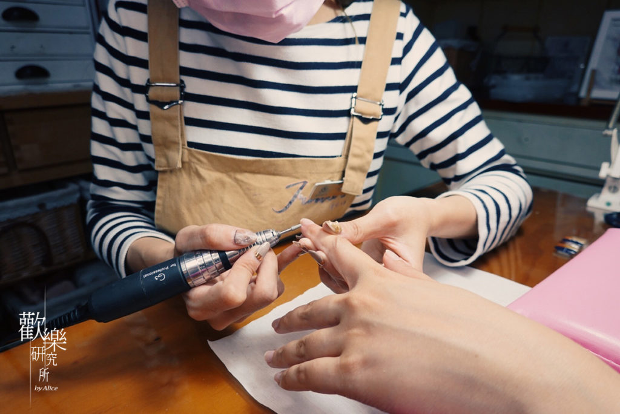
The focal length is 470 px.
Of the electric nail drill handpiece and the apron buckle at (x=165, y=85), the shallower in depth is the electric nail drill handpiece.
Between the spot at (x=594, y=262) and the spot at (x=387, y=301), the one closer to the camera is the spot at (x=387, y=301).
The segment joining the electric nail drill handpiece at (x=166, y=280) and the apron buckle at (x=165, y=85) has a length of 19.4 centimeters.
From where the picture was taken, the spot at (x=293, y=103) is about 47.1 centimeters away.
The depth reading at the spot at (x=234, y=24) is 42.6 centimeters.
